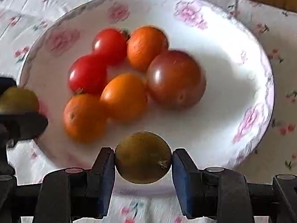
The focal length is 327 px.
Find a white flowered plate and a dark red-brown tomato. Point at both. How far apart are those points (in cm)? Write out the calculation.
White flowered plate: at (226, 40), depth ≈ 26.0 cm
Dark red-brown tomato: at (175, 79), depth ≈ 21.4 cm
Offset across the image ≈ 5.7 cm
Depth offset = 26.0 - 21.4 = 4.6 cm
Total distance = sqrt(offset across the image^2 + depth offset^2) = sqrt(5.7^2 + 4.6^2) = 7.3 cm
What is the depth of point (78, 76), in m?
0.23
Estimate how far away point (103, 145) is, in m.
0.22
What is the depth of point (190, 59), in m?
0.22
